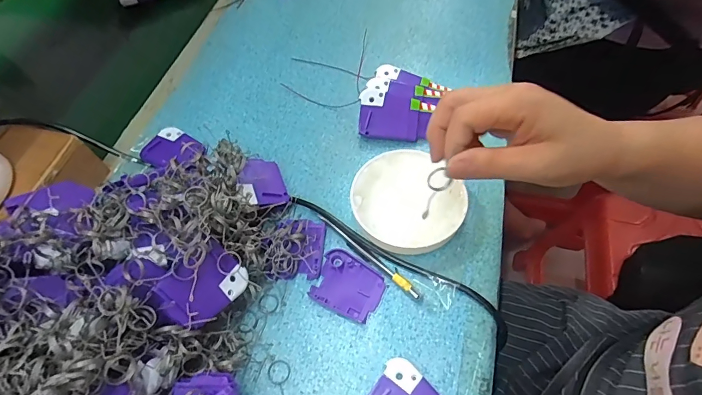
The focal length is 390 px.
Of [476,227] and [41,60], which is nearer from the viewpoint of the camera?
[476,227]

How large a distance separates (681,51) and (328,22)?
562 mm

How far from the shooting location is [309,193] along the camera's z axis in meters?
0.409

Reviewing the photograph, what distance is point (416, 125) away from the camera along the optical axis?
0.424 metres

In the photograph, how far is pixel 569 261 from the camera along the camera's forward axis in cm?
109.1

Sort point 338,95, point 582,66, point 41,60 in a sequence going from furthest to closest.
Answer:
point 41,60
point 582,66
point 338,95

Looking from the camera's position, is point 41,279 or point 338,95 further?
point 338,95

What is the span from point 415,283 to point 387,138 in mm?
164

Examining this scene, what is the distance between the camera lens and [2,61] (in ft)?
3.003

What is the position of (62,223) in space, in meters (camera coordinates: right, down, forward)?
(-0.232, 0.021, 0.314)

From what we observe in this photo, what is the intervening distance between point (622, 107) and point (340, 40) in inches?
23.46

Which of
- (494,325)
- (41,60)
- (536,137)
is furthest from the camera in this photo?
(41,60)

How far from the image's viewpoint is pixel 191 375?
0.959ft

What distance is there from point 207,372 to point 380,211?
19.6 cm

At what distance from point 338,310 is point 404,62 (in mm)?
326

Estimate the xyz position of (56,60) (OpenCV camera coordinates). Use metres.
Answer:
(-0.644, -0.299, 0.856)

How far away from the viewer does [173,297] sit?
11.09 inches

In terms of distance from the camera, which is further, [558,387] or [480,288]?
[558,387]

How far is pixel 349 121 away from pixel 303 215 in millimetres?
130

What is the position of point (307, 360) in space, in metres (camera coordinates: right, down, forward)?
(-0.036, 0.134, 0.322)

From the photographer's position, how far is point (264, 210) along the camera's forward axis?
356 millimetres

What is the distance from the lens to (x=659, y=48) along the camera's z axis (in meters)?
0.617

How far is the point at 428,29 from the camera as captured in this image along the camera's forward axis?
53.3cm
